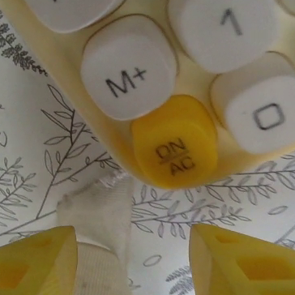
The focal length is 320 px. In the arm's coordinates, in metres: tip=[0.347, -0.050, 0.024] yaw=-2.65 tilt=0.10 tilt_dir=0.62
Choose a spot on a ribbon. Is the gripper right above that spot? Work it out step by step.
Ribbon: at (99, 250)
Going straight down, the gripper lands at: (136, 212)
Gap right in the image ≈ -0.012 m
Gap up in the image ≈ -0.015 m
Image right, in the arm's axes = (cos(yaw), sin(yaw)) = (cos(-2.65), sin(-2.65)) = (-0.882, -0.472)
Image up, in the arm's axes = (-sin(yaw), cos(yaw)) = (0.472, -0.882)
Move = gap right × image right + gap up × image up = -0.012 × (-0.882, -0.472) + (-0.015) × (0.472, -0.882) = (0.004, 0.019) m
Goal = tip + move = (0.347, -0.050) + (0.004, 0.019) = (0.351, -0.031) m
Length of the move = √(0.004² + 0.019²) = 0.019 m
Lined up (within 0.02 m)? 0.019 < 0.02, so yes
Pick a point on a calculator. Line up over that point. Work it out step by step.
Calculator: at (192, 32)
Going straight down, the gripper lands at: (136, 212)
Gap right in the image ≈ 0.011 m
Gap up in the image ≈ 0.063 m
Image right, in the arm's axes = (cos(yaw), sin(yaw)) = (cos(-2.65), sin(-2.65)) = (-0.882, -0.472)
Image up, in the arm's axes = (-sin(yaw), cos(yaw)) = (0.472, -0.882)
Move = gap right × image right + gap up × image up = 0.011 × (-0.882, -0.472) + 0.063 × (0.472, -0.882) = (0.020, -0.061) m
Goal = tip + move = (0.347, -0.050) + (0.020, -0.061) = (0.367, -0.111) m
Length of the move = √(0.020² + (-0.061)²) = 0.064 m
Lined up already (within 0.02 m)? 0.064 ≥ 0.02, so no
